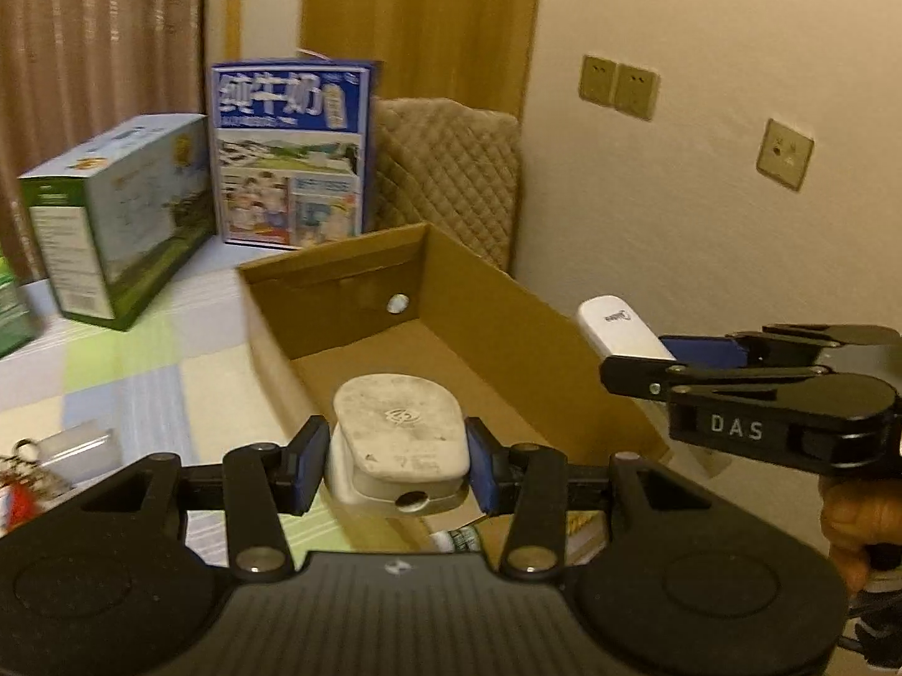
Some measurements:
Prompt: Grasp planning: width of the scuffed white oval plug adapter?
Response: 0.039 m

